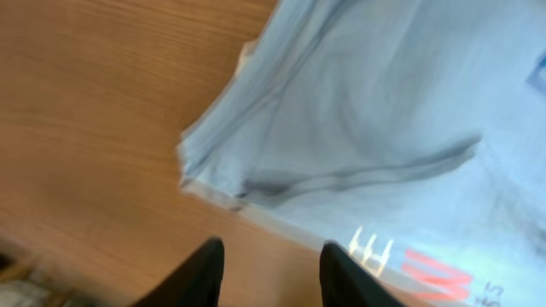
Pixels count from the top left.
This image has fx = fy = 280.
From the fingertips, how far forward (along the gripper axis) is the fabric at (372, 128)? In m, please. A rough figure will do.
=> around 0.12 metres
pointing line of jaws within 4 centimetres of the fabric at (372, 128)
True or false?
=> false
